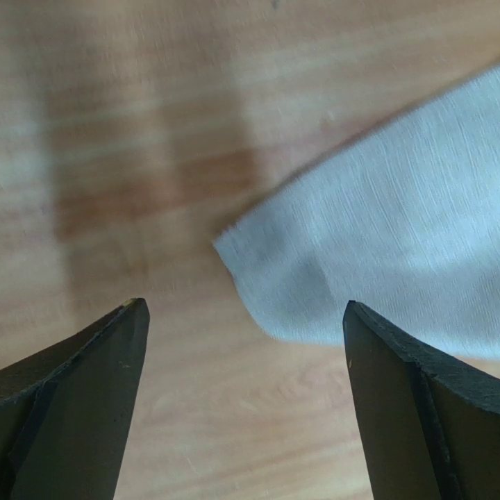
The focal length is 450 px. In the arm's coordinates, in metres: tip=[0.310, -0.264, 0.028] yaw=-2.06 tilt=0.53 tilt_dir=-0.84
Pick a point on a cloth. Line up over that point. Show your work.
Cloth: at (489, 221)
Spot straight below the gripper: (236, 286)
Error right in the image ~ 0.101 m
Error up in the image ~ 0.021 m
Image right, in the arm's axes = (cos(yaw), sin(yaw)) = (cos(-2.06), sin(-2.06)) = (-0.470, -0.883)
Image up, in the arm's axes = (-sin(yaw), cos(yaw)) = (0.883, -0.470)
Move = error right * image right + error up * image up = 0.101 * (-0.470, -0.883) + 0.021 * (0.883, -0.470) = (-0.029, -0.099) m
New position = tip + move = (0.310, -0.264) + (-0.029, -0.099) = (0.281, -0.363) m
Length of the move = sqrt((-0.029)**2 + (-0.099)**2) = 0.103 m
Already lined up (within 0.02 m)? 0.103 >= 0.02, so no
